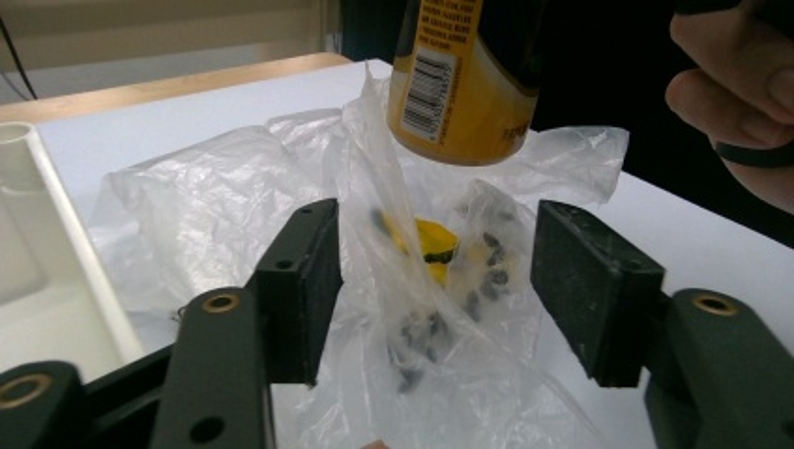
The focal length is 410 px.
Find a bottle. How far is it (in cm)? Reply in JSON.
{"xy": [465, 70], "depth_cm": 13.9}
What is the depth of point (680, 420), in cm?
6.6
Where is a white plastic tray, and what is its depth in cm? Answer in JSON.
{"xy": [64, 322], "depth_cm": 19.2}
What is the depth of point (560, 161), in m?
0.25
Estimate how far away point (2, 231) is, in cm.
18.8
